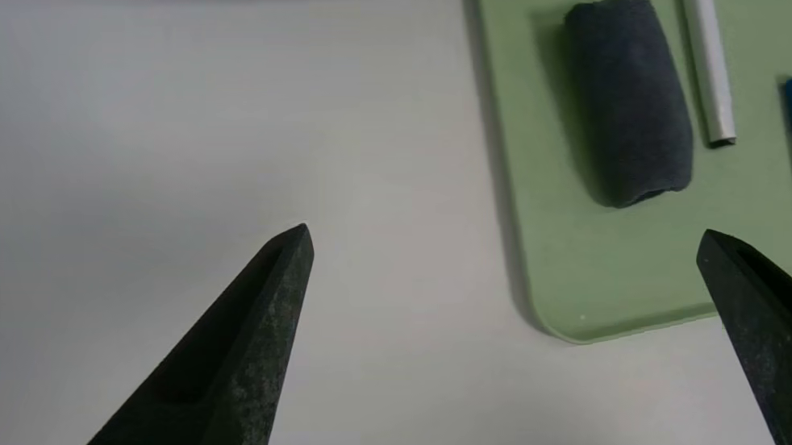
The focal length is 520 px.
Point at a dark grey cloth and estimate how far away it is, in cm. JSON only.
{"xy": [623, 64], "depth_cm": 29.4}
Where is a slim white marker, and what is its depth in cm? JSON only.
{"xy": [706, 26], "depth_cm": 34.2}
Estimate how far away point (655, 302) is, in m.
0.338
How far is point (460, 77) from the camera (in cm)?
31.5
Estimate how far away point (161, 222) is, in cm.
27.2
